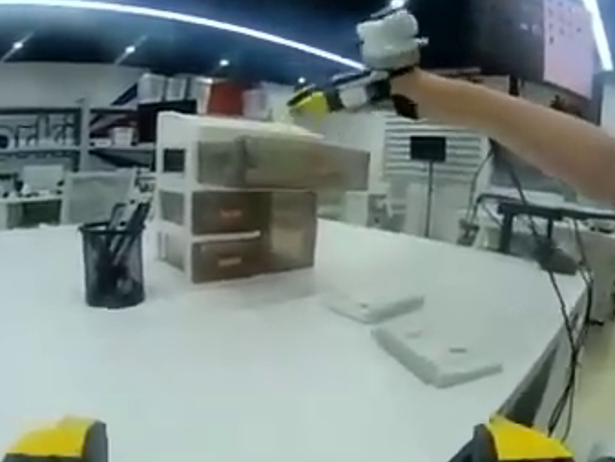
Give me the depth of pixel (387,399).
a) 0.07 meters
b) 0.55 meters
c) 0.28 meters
d) 0.14 meters
-> c
Estimate how far from the lens the pen cup near (112,265) is.
a) 0.43 meters
b) 0.28 meters
-> a
Roughly how far is the pen cup near (112,265) from pixel (50,457) in the actual scene?
a) 0.17 meters
b) 0.40 meters
c) 0.61 meters
d) 0.26 meters
-> b
Identify whichever of pixel (97,212) and pixel (333,201) lies farther from the camera.
a) pixel (97,212)
b) pixel (333,201)
-> b
What's the distance to pixel (604,251) from the camera position?
a) 1.38 meters
b) 2.02 meters
-> b
I'd like to know which is nearer the camera: pixel (418,152) or pixel (50,457).
a) pixel (418,152)
b) pixel (50,457)
-> b
Can you tell how far pixel (219,110) is from the camera?
a) 5.21 meters
b) 10.91 meters
-> a
What is the true 3D distance from pixel (333,201) to pixel (387,399)?
a) 15.82 meters
b) 4.12 meters
c) 8.07 meters
-> b
